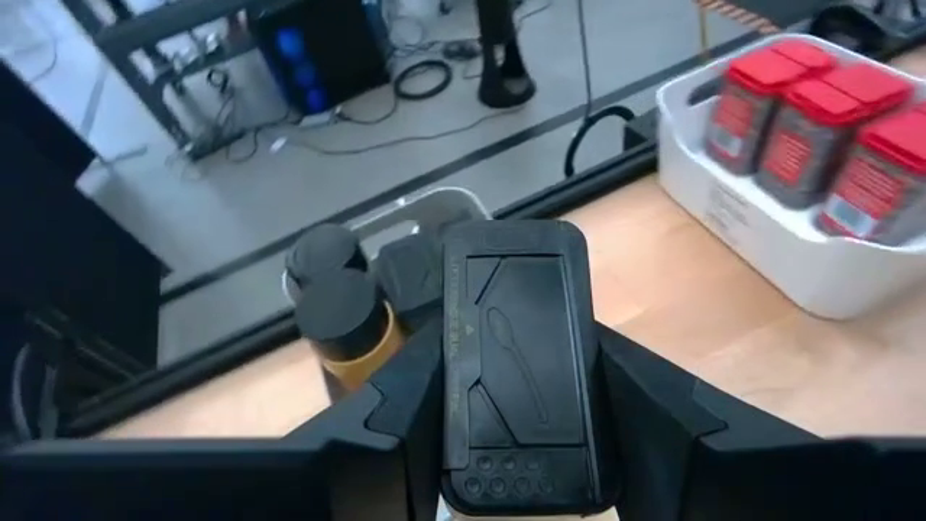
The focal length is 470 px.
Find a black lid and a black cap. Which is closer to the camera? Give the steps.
Black lid: at (342, 316), depth ≈ 23.5 cm
Black cap: at (326, 251), depth ≈ 27.2 cm
Depths: 23.5 < 27.2
Closer: black lid
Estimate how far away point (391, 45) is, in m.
2.472
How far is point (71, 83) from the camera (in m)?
3.026
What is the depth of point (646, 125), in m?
0.866
